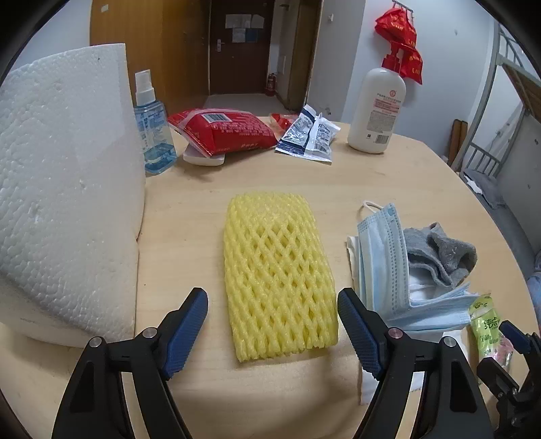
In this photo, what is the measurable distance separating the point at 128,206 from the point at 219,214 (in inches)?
3.25

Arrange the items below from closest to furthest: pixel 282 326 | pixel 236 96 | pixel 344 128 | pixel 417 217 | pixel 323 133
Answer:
pixel 282 326, pixel 417 217, pixel 323 133, pixel 344 128, pixel 236 96

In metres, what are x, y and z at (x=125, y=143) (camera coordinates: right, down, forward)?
(-0.118, -0.074, 0.125)

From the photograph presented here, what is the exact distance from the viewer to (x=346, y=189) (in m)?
0.223

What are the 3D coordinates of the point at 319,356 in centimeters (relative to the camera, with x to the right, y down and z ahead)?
(3.1, 7.7, 11.4)

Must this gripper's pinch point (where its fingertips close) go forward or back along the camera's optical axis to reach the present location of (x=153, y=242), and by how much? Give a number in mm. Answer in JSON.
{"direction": "forward", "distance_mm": 28}

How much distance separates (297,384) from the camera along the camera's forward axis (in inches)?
4.02

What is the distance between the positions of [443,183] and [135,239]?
468 mm

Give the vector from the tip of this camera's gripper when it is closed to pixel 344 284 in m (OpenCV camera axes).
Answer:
(0.056, 0.003, 0.018)

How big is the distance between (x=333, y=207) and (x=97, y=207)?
0.198 meters

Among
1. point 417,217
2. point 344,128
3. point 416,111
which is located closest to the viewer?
point 417,217

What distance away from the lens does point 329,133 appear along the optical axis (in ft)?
0.934

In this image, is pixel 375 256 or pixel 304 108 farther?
pixel 304 108

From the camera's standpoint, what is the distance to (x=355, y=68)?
0.994m

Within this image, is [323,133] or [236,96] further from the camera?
[236,96]

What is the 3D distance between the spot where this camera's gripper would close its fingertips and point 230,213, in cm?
5.8

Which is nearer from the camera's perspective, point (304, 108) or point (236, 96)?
point (304, 108)

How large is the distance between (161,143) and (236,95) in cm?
370.3

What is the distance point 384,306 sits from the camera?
0.336 ft

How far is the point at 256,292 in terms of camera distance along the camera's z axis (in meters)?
0.110

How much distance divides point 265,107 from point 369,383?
10.281ft

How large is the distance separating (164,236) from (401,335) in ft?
0.590

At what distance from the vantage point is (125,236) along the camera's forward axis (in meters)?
0.125

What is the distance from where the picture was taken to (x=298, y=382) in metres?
0.103

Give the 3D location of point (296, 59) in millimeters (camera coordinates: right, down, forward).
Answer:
(321, -2269, 1958)

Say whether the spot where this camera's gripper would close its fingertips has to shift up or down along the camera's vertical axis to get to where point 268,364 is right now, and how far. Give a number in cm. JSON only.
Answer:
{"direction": "down", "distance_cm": 4.4}

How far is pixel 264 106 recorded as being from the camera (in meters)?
2.633
